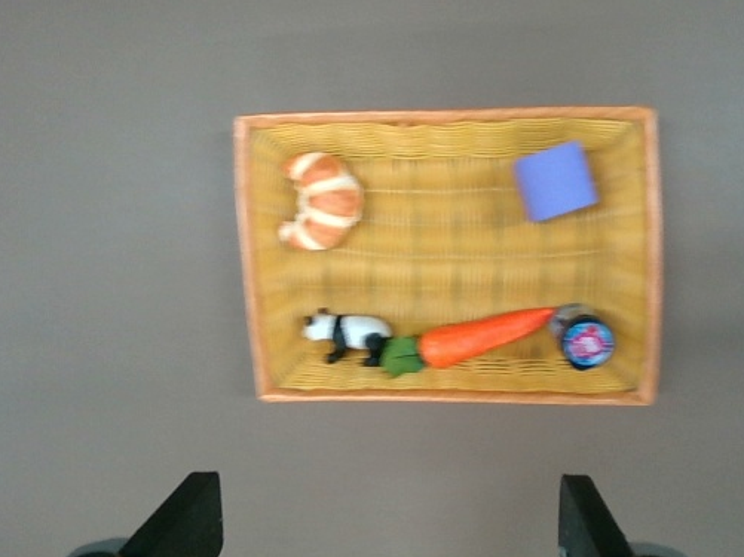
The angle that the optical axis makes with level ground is 79°.
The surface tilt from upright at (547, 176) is 82°.
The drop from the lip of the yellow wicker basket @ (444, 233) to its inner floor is 6cm.
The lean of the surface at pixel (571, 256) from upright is 89°.
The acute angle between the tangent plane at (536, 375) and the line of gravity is 25°.
